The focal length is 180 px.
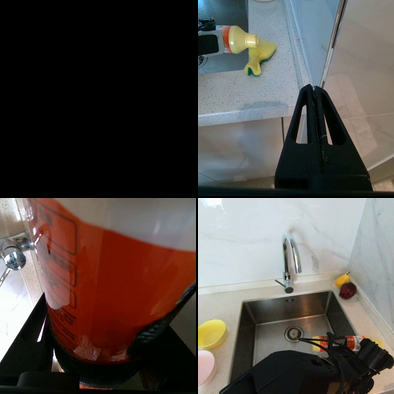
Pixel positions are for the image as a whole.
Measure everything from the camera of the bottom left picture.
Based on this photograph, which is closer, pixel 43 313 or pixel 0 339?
pixel 43 313

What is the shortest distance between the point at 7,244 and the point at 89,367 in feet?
1.266

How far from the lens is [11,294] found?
1.742 feet

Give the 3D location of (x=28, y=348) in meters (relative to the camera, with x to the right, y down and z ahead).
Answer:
(-0.030, 0.023, 0.073)

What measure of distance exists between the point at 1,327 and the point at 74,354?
0.604 metres

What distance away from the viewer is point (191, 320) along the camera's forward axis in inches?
13.63

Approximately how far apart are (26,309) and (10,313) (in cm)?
5.2

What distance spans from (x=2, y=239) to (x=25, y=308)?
10.57 inches

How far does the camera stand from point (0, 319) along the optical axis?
1.823 feet

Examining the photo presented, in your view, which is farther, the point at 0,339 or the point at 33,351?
the point at 0,339

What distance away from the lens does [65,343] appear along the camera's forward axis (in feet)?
0.241

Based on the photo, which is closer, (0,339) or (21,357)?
(21,357)

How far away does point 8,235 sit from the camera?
1.391 feet

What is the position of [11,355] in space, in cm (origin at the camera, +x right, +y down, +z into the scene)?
(-3.5, 2.5, 6.9)

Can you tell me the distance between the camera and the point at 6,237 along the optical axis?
0.402 m

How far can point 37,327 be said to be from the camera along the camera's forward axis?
3.37 inches

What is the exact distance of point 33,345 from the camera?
0.074 metres
